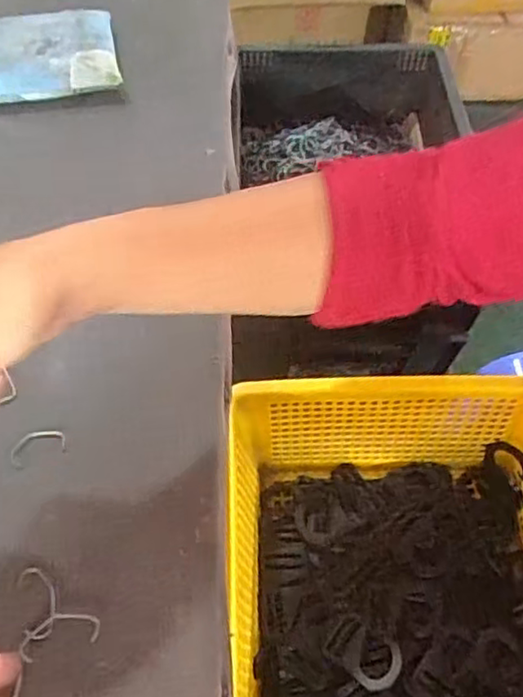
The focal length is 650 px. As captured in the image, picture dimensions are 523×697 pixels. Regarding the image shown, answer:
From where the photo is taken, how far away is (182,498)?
14.72 inches

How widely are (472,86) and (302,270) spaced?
160.6 cm

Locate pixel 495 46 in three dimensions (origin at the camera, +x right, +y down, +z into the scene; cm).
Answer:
(59.8, -77.5, 167.2)

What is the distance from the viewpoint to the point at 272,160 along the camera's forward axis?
68.3 centimetres

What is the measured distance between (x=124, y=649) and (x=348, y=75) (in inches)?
26.89

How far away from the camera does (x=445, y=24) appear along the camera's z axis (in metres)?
1.674

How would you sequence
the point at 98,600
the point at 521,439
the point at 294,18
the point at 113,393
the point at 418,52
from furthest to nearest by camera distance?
the point at 294,18 → the point at 418,52 → the point at 521,439 → the point at 113,393 → the point at 98,600

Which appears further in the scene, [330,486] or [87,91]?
[87,91]

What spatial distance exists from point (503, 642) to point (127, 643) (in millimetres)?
246

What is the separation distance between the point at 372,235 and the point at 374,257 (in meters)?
0.016

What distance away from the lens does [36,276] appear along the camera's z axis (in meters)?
0.272

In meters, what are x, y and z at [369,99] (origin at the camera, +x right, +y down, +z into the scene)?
(0.135, -0.314, 0.816)

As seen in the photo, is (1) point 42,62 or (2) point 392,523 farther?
(1) point 42,62

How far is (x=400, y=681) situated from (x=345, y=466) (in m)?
0.152

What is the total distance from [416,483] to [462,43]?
1490mm

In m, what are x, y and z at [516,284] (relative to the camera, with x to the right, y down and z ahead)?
(0.129, -0.033, 0.336)

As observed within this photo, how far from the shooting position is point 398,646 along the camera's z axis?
43.0 cm

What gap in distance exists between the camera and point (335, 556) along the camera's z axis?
18.49 inches

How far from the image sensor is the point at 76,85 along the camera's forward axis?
22.42 inches

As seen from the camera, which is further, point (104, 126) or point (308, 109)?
point (308, 109)

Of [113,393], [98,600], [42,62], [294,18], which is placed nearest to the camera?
[98,600]

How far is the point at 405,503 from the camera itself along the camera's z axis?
19.23 inches

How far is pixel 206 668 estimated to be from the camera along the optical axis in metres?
0.330
